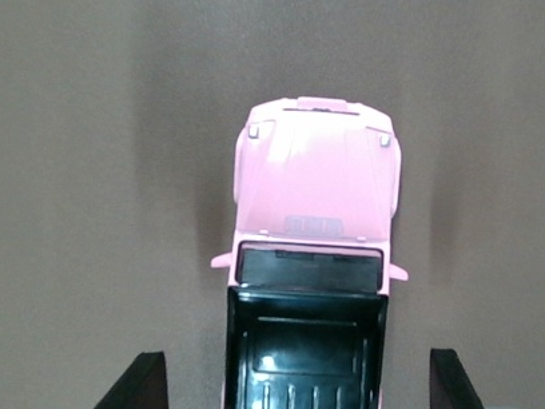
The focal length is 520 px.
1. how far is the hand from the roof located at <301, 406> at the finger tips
I'd put it at 0.8 in.
